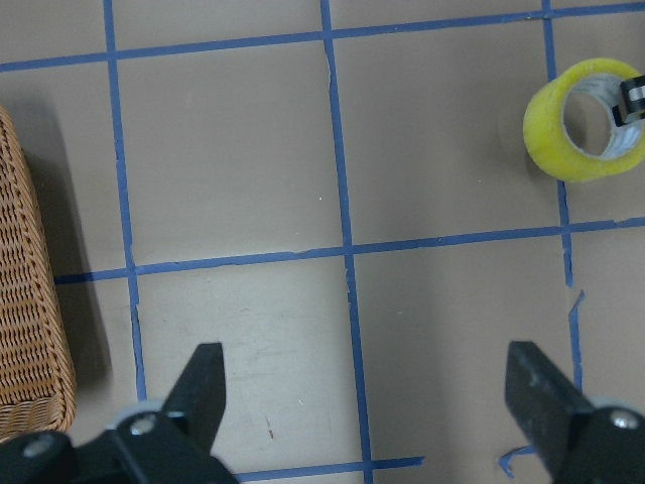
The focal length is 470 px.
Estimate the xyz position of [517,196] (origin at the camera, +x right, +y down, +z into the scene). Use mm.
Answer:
(206, -49, 519)

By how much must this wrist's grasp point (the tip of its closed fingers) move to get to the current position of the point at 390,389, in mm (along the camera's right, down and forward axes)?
(55, 127, 362)

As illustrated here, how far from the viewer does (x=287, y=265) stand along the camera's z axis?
1.707ft

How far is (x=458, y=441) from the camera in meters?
0.522

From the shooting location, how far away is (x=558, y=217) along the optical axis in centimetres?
51.9

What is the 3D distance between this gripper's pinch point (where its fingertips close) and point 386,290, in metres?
0.365

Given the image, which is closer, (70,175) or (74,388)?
(74,388)

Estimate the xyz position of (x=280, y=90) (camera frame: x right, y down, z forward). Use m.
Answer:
(-0.055, -0.165, 0.519)

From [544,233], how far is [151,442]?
19.98 inches

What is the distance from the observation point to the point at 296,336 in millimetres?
521

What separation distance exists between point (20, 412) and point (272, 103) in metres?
0.424

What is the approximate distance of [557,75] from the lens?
51.7 cm

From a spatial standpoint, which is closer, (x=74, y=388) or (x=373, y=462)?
(x=74, y=388)

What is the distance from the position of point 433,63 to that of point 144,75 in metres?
0.319

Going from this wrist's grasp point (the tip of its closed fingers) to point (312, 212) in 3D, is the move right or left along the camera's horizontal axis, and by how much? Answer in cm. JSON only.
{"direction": "left", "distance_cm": 3.1}

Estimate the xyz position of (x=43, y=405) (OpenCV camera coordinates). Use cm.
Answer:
(-30.0, 17.3, 49.0)

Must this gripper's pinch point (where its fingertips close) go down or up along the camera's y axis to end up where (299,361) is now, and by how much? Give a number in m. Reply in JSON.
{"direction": "down", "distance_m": 0.095}

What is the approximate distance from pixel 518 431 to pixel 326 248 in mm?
294

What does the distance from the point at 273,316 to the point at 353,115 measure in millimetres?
238

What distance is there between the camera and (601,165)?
18.17 inches

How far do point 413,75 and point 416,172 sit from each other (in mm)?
107

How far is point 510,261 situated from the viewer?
0.520m

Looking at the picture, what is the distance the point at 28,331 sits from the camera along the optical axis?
0.502 meters

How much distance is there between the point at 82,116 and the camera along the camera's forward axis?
0.519 meters
